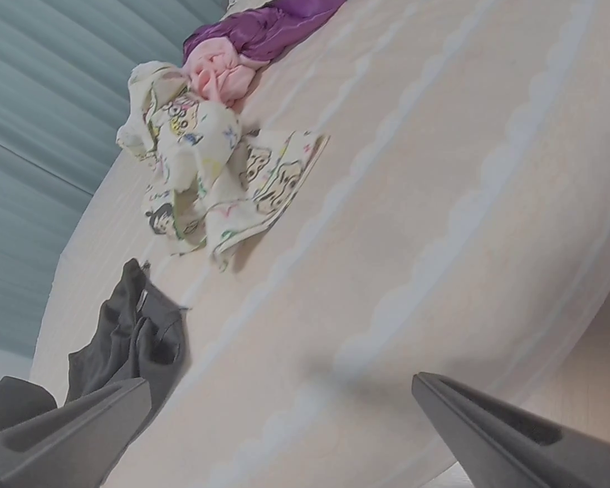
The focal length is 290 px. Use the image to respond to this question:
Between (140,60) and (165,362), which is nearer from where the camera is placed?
(165,362)

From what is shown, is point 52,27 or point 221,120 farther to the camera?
point 52,27

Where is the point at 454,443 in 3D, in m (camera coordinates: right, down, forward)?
(0.044, 0.057, 0.069)

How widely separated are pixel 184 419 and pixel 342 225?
0.175 meters

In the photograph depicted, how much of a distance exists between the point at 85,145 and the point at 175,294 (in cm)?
161.3

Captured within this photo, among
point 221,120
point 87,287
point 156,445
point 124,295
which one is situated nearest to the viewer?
point 156,445

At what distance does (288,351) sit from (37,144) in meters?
1.849

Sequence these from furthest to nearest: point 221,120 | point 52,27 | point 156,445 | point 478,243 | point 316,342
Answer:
point 52,27, point 221,120, point 156,445, point 316,342, point 478,243

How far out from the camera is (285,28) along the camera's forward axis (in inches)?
12.54

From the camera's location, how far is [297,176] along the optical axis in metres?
0.215

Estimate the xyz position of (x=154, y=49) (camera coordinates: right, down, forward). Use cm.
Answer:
(-78.4, -104.6, 122.8)

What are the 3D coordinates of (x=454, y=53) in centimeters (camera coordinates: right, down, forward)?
(10.5, -12.8, 16.6)

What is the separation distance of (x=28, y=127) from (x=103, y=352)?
1.665m

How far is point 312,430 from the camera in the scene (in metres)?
0.130

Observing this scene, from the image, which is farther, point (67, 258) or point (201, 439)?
point (67, 258)

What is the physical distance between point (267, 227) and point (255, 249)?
0.020 meters

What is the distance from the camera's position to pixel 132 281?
300mm

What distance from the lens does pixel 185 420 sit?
0.583ft

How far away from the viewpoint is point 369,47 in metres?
0.235

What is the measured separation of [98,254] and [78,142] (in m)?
1.207

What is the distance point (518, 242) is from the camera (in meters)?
0.110

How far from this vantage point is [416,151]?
15.7 centimetres

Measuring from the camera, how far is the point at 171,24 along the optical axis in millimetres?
1205
